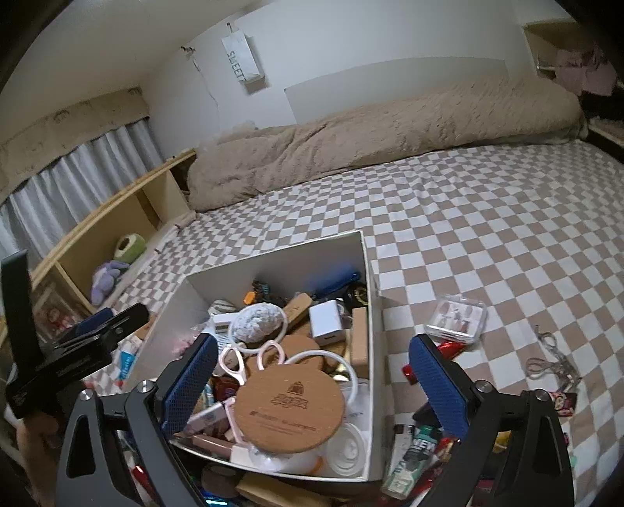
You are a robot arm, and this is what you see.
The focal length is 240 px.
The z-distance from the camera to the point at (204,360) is 0.10 meters.
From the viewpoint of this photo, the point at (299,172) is 0.88 meters away.
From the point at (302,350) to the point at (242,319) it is 0.09 meters.
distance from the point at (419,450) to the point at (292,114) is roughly 1.27 meters
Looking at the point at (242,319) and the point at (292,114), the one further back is the point at (292,114).
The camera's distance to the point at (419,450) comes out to 0.15 meters.
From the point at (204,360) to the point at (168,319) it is 0.29 meters.
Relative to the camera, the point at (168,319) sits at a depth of 0.32 meters.
